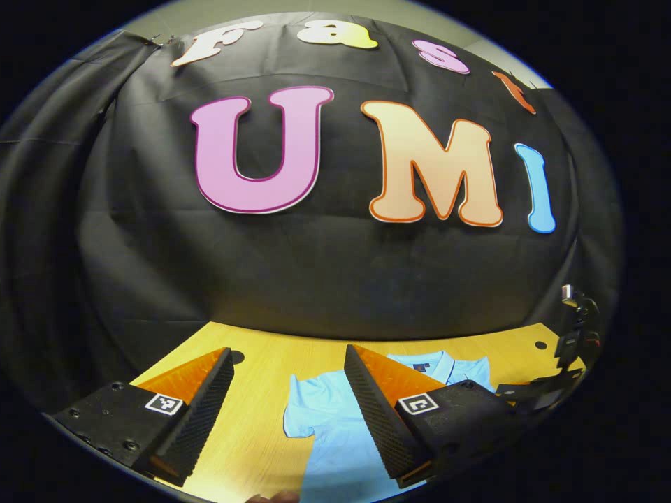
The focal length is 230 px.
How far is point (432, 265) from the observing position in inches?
17.12

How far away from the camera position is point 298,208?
1.318 ft

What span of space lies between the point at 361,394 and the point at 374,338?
41.2 centimetres

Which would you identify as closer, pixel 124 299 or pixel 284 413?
pixel 284 413

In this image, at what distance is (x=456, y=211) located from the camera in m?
0.409

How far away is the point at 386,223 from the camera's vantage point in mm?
414

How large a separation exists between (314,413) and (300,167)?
1.520 feet

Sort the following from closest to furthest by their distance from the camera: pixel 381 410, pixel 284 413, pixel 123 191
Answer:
pixel 381 410 < pixel 284 413 < pixel 123 191

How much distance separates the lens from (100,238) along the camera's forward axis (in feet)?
1.113

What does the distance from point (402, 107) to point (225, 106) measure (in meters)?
0.390

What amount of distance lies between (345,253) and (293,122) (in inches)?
12.11

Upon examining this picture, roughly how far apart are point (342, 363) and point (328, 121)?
21.31 inches

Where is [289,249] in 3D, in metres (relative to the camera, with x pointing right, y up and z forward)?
(-0.089, 0.004, 0.422)

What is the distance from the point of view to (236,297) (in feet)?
1.479

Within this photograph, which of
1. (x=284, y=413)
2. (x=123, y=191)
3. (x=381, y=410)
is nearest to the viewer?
(x=381, y=410)

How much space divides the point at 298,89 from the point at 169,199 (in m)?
0.391

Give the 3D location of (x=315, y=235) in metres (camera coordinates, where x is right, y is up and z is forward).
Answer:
(-0.037, 0.035, 0.416)

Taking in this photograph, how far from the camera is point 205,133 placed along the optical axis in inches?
14.17

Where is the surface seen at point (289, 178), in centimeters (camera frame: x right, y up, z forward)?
(-7.9, 15.2, 38.2)

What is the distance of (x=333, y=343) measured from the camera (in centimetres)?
46.4

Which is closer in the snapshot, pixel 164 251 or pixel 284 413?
pixel 284 413

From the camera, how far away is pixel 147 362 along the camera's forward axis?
404 millimetres

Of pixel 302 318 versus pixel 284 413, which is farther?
pixel 302 318
